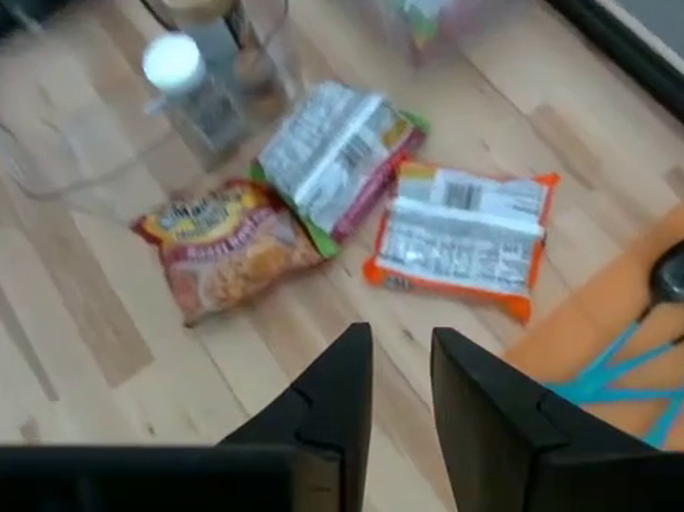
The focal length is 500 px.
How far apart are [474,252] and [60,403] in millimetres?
385

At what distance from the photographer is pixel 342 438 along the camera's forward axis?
0.061m

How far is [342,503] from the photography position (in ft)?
0.199

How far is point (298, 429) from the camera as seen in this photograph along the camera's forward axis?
0.204 feet

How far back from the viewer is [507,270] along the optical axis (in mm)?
391

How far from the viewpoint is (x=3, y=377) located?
0.465 metres

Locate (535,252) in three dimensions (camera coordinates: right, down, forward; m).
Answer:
(0.155, -0.003, 0.397)

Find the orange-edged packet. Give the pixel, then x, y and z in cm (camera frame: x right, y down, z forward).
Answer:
[459, 238], at (9.6, -1.4, 40.7)

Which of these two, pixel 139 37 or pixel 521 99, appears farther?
pixel 139 37

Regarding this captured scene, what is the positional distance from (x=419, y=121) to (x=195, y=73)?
198 millimetres

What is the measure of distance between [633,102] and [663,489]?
493mm

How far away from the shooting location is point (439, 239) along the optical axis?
0.411 meters

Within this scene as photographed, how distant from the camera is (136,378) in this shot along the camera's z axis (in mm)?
446

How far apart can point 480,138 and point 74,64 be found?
16.99 inches

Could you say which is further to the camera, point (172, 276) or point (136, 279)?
point (136, 279)

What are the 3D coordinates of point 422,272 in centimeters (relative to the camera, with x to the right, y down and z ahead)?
(6.6, 1.3, 40.6)

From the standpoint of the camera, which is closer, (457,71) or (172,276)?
(172,276)

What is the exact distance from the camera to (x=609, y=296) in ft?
1.299
